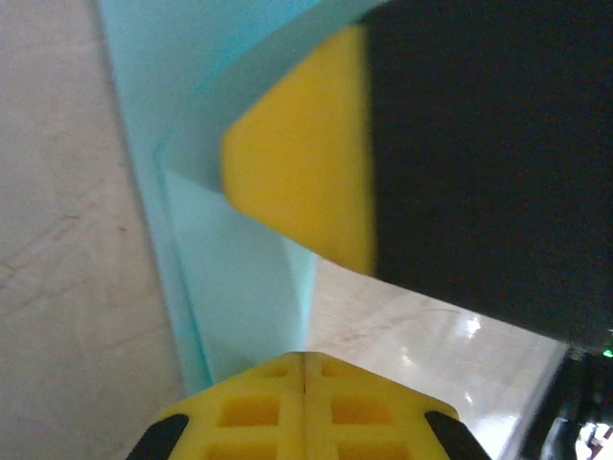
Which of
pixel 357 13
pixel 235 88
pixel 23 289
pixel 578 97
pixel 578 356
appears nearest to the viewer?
pixel 578 97

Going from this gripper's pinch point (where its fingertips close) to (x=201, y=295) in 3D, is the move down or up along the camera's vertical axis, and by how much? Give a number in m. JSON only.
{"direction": "up", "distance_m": 0.020}

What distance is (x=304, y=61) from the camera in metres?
0.055

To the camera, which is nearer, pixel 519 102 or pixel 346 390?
pixel 519 102

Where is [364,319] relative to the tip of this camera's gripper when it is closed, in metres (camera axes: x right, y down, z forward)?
(0.020, -0.006, 0.033)

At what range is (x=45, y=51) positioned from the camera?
65 mm

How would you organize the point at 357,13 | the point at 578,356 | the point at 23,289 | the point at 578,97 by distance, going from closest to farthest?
1. the point at 578,97
2. the point at 23,289
3. the point at 357,13
4. the point at 578,356

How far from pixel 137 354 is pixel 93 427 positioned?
0.016 meters

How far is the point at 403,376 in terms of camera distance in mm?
143

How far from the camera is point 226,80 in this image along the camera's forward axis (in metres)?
0.087

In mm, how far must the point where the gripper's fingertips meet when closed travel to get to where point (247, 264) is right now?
30

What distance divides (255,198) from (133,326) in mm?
39

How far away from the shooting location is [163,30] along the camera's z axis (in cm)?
7.7

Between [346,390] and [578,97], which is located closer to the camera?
[578,97]

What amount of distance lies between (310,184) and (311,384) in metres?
0.041

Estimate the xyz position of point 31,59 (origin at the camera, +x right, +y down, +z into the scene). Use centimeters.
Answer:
(-4.6, -2.9, 6.4)

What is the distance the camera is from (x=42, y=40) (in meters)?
0.065

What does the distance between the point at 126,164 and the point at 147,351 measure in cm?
4.0

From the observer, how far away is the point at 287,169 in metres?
0.060

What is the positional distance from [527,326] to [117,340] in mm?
74

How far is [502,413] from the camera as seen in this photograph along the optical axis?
0.205m

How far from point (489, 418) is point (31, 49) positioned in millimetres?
235

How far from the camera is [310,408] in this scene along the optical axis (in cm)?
6.5

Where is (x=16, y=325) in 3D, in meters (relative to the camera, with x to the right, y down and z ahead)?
(-0.051, 0.017, 0.066)

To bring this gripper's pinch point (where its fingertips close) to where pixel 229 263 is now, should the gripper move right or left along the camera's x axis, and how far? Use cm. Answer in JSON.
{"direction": "left", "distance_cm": 1.8}

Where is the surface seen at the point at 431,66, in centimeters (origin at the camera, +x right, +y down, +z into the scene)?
(1.7, -2.1, 4.8)

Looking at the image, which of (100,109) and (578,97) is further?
(100,109)
